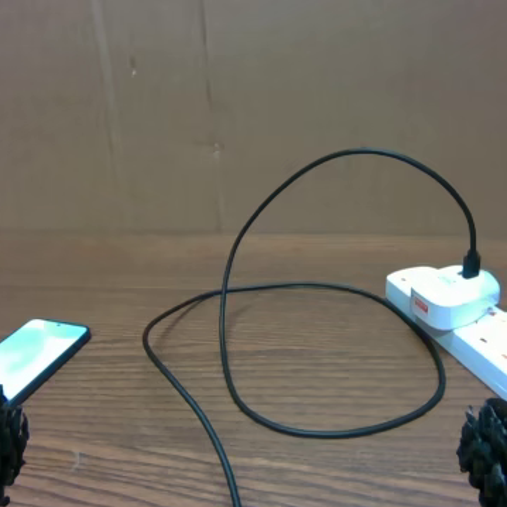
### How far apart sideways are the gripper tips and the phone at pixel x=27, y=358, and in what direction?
20.4 cm to the left

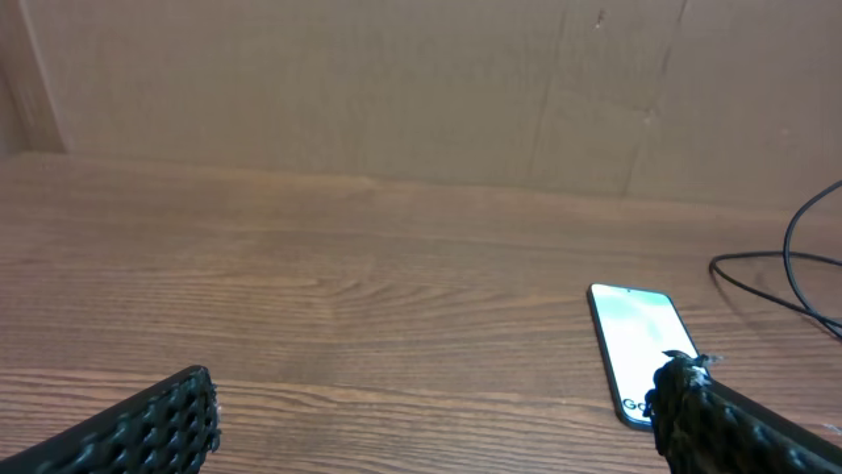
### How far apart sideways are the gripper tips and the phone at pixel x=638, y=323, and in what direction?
18.7 cm to the right

